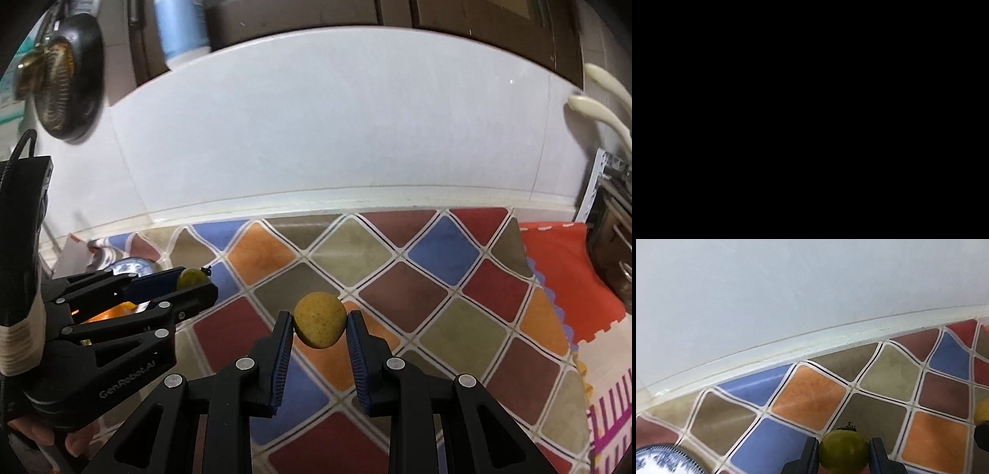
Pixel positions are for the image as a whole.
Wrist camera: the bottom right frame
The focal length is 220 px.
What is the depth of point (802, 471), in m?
0.088
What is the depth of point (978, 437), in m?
0.117
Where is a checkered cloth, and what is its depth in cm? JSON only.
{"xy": [807, 392], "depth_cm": 24.6}
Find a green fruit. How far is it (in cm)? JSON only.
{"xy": [843, 458], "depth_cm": 11.0}
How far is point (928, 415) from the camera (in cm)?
23.6
